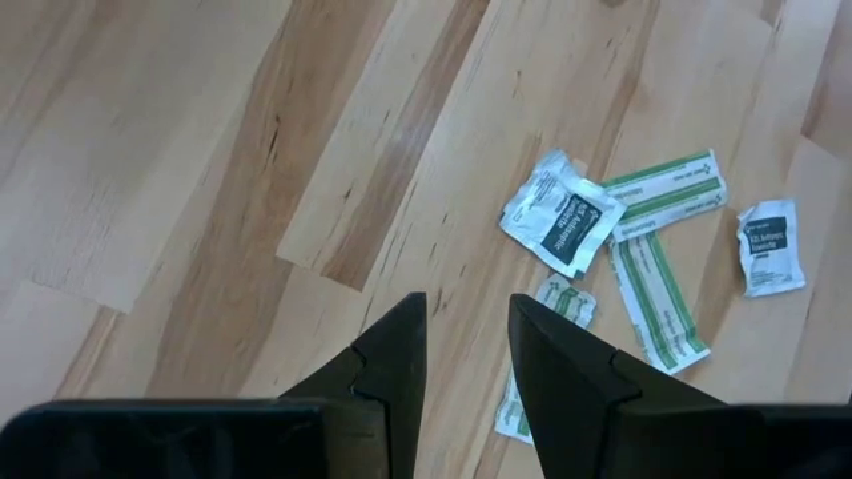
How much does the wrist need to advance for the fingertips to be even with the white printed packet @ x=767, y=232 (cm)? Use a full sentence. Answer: Along where the gripper points, the separation between its tips and the white printed packet @ x=767, y=232 is 15.4 centimetres.
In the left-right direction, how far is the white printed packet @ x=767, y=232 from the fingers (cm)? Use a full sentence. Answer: To line the gripper up with the white printed packet @ x=767, y=232, it needs to move 19.8 centimetres to the right.
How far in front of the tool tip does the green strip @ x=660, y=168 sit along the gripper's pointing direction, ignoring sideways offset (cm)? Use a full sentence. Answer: The green strip @ x=660, y=168 lies ahead of the gripper tips, along the gripper axis, by 15.5 centimetres.
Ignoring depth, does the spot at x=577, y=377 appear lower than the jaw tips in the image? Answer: Yes.
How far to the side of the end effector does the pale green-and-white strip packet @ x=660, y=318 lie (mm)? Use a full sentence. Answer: The side offset from the fingertips to the pale green-and-white strip packet @ x=660, y=318 works out to 121 millimetres to the right.
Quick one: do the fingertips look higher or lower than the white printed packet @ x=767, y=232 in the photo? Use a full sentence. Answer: In the photo, the fingertips appear lower than the white printed packet @ x=767, y=232.
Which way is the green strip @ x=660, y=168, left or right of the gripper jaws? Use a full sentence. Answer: With the gripper as reference, the green strip @ x=660, y=168 sits to the right.
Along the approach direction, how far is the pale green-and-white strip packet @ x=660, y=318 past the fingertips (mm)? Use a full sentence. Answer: For the fingertips to be even with the pale green-and-white strip packet @ x=660, y=318, the arm must advance 119 millimetres.
